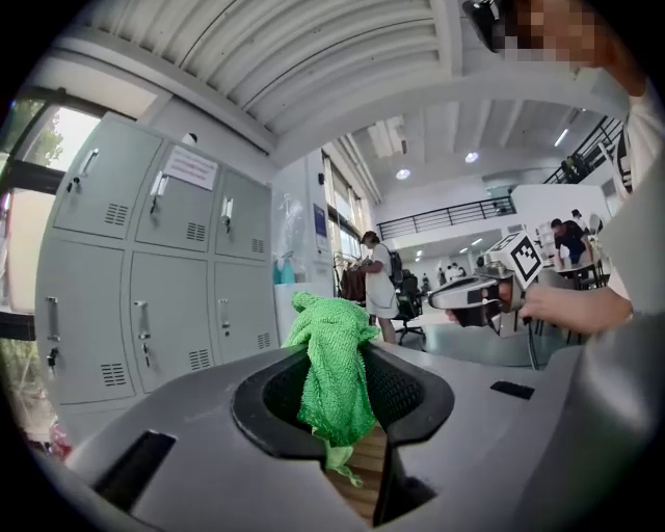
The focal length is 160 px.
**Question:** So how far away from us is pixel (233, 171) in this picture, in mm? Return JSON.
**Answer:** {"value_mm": 634}

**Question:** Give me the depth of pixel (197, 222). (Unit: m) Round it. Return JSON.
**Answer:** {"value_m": 0.48}

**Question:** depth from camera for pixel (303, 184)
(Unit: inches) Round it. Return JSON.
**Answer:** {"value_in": 81}

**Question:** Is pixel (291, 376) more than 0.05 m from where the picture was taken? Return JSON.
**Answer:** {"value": true}

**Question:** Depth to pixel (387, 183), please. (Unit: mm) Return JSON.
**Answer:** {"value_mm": 5958}

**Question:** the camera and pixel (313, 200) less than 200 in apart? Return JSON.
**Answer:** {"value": true}

